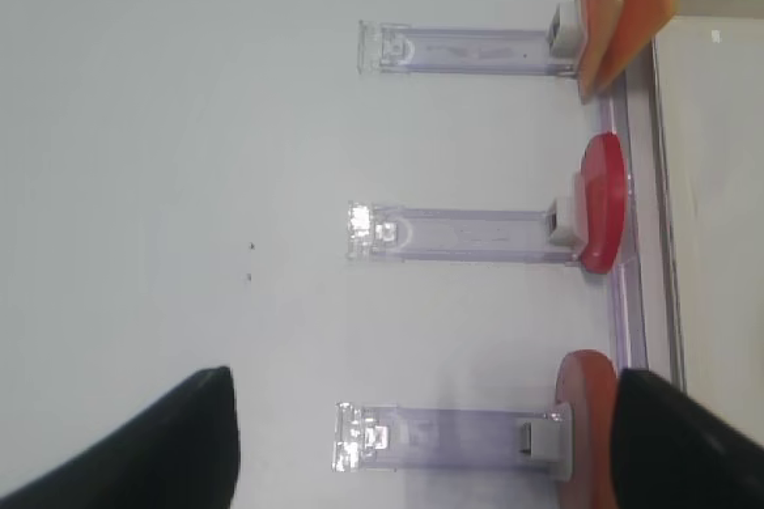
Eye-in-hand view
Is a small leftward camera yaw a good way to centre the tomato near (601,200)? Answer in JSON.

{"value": "no"}

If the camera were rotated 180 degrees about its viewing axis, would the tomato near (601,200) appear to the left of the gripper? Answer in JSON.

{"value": "yes"}

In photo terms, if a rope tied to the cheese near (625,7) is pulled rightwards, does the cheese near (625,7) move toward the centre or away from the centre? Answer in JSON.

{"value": "away from the centre"}

